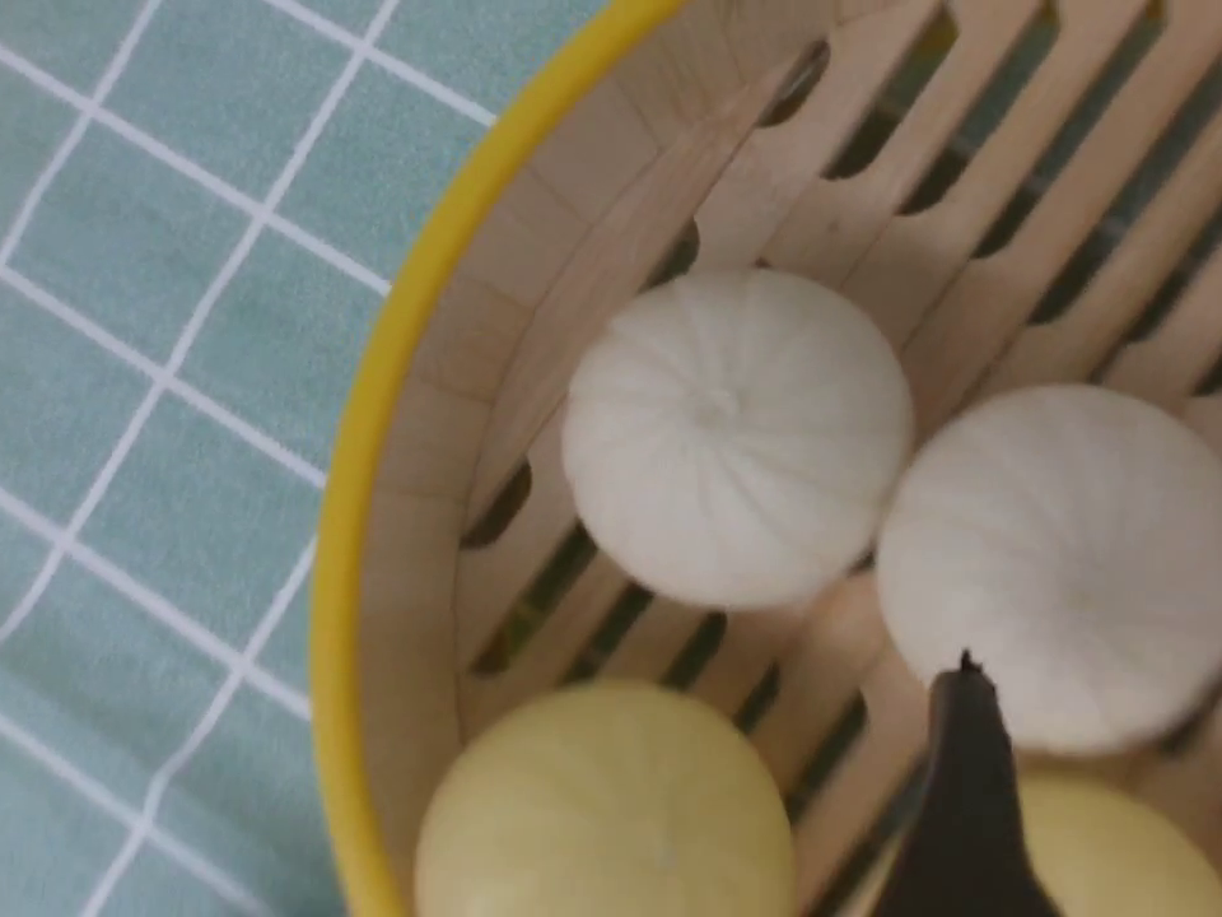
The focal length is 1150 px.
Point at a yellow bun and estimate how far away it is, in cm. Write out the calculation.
Pixel: (609, 813)
Endpoints: (433, 799), (780, 799)
Span in pixels = 780 - 433 = 347 px
Physical span ≈ 4.9 cm
Distance from the camera = focal length * physical span / span in pixels = 1150 * 4.9 / 347 = 16.2 cm
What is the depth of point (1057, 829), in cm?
15.9
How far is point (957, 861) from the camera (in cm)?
8.3
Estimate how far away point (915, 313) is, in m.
0.191
